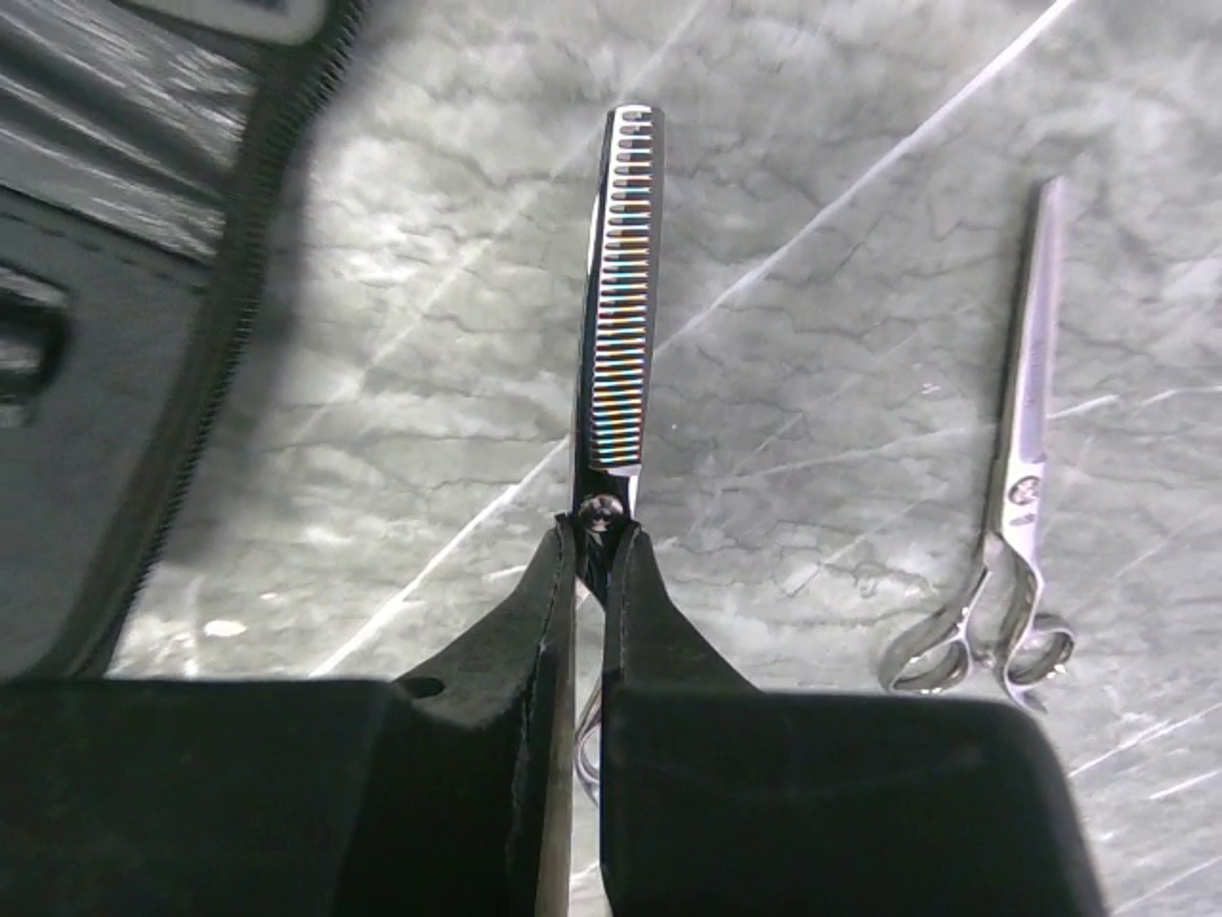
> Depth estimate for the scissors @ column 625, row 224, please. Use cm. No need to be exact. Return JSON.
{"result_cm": 12}
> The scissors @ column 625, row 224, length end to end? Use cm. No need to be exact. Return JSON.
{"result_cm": 8}
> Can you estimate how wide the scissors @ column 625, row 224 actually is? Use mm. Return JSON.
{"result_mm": 12}
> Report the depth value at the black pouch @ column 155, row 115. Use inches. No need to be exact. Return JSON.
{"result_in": 5}
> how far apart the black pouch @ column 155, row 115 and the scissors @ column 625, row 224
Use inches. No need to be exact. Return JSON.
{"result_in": 3}
